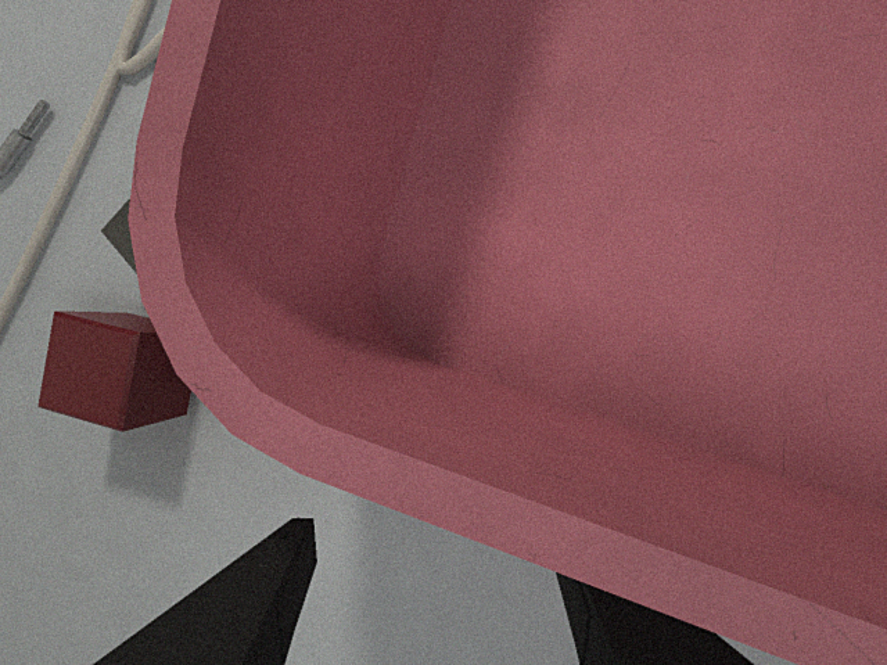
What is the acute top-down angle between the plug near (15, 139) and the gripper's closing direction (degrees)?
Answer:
48
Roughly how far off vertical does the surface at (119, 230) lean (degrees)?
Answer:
90
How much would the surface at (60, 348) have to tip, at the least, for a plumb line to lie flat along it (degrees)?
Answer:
90
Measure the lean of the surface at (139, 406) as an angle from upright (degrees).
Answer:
0
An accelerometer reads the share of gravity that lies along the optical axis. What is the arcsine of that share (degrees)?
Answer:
80
